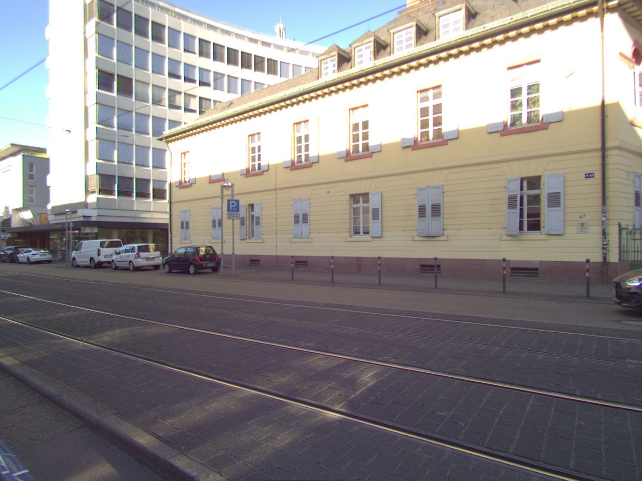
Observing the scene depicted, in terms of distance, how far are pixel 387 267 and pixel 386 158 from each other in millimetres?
4714

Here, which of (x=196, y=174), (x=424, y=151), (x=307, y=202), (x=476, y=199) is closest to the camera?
(x=476, y=199)

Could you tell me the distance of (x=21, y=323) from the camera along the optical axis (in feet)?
24.1

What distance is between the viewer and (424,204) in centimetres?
1675

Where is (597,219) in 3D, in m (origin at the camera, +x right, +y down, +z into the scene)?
(9.00, -0.67, 13.40)

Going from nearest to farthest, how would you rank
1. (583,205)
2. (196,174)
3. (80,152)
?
(583,205) < (196,174) < (80,152)

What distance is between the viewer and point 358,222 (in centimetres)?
1962

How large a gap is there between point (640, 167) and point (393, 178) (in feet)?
27.9

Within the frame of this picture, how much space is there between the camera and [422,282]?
14.8 meters

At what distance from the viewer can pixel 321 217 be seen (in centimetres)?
2014

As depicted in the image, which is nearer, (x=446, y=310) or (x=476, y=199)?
(x=446, y=310)

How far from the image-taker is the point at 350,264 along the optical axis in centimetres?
1907

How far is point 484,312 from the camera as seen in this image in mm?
8663

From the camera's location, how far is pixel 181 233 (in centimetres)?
2755

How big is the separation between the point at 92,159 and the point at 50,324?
3509 cm

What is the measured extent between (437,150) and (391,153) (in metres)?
2.09

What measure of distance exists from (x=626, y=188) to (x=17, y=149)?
211ft

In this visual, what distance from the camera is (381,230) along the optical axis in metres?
18.0

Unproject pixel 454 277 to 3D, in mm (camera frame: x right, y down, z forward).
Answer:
(5253, 1422, 16014)

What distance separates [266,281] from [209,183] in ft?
37.2

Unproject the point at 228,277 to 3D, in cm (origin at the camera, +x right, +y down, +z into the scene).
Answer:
(-437, 171, 1879)

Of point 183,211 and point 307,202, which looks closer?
point 307,202
